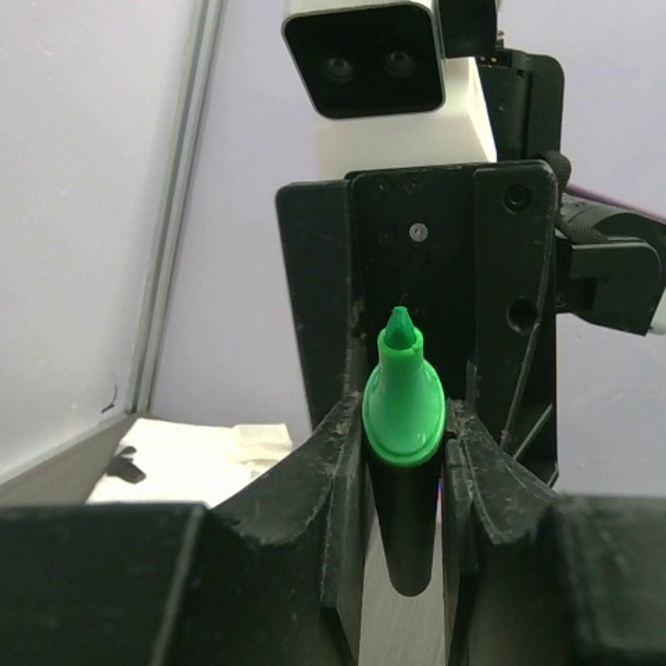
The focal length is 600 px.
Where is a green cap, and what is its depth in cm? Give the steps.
Pixel: (401, 394)
Opposite edges: (403, 308), (403, 466)
Size in the image = 466 − 308 = 158 px
Real size ≈ 3.1 cm
Depth = focal length × real size ÷ size in the image = 600 × 3.1 ÷ 158 = 11.8 cm
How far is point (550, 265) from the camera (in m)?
0.174
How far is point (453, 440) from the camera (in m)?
0.110
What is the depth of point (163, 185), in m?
0.836
